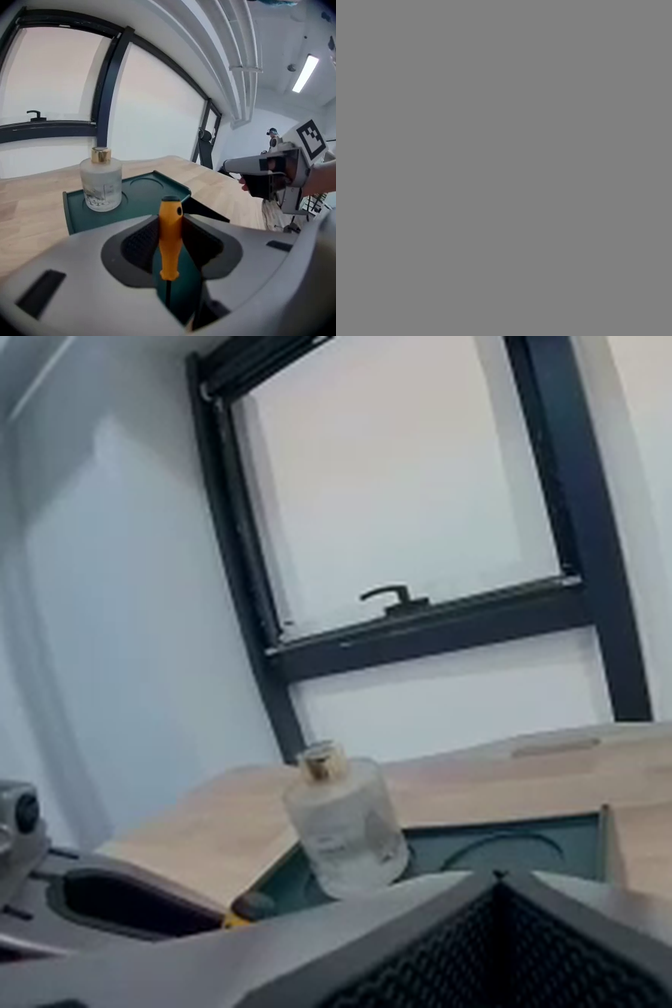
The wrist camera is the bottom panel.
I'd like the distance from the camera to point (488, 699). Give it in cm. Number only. 93.0
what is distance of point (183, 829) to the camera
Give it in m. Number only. 0.710
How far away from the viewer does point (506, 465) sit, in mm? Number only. 790
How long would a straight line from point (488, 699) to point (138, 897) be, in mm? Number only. 815
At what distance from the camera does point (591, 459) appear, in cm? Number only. 62.7
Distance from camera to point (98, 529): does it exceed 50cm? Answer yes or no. Yes.
